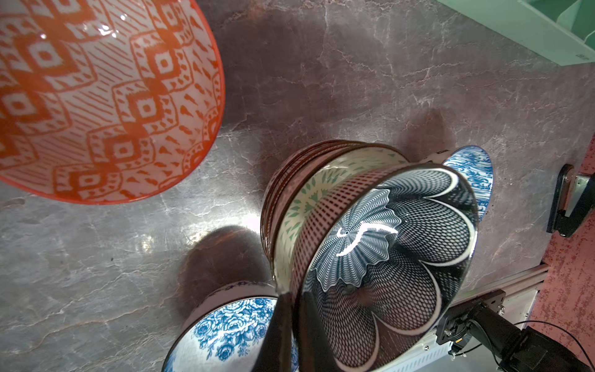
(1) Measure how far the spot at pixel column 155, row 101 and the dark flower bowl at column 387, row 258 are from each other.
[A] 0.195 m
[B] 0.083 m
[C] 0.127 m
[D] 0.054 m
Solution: [A]
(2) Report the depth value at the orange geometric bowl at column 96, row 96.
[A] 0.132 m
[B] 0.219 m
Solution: [A]
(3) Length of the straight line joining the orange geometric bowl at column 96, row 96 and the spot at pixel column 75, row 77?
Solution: 0.013 m.
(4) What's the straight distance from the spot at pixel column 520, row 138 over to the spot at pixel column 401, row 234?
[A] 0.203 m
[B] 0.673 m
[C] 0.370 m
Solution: [C]
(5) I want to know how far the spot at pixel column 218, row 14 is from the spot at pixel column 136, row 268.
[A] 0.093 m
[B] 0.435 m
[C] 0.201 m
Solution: [C]
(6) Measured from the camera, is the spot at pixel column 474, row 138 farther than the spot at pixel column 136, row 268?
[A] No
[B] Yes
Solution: [B]
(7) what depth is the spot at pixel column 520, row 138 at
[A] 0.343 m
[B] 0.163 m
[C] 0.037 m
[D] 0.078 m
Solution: [A]
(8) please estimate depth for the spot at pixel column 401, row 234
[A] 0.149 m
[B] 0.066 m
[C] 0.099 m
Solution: [A]
